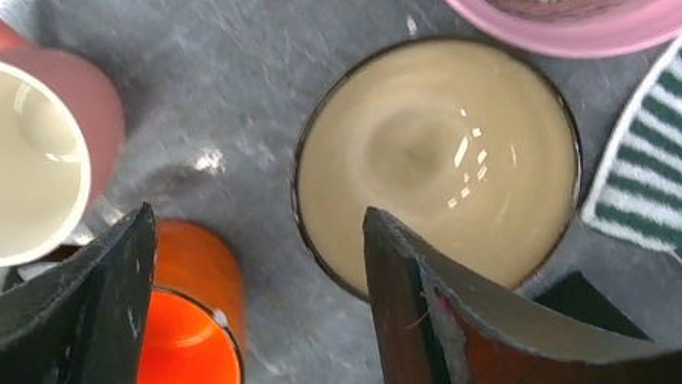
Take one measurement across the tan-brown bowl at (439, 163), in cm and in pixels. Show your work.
True size ≈ 12.6 cm
Edge pixels: (293, 178), (579, 152)
Size in pixels = √((579 - 293)² + (178 - 152)²) = 287 px
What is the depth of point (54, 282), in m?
0.10
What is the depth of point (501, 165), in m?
0.29
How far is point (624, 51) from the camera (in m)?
0.28
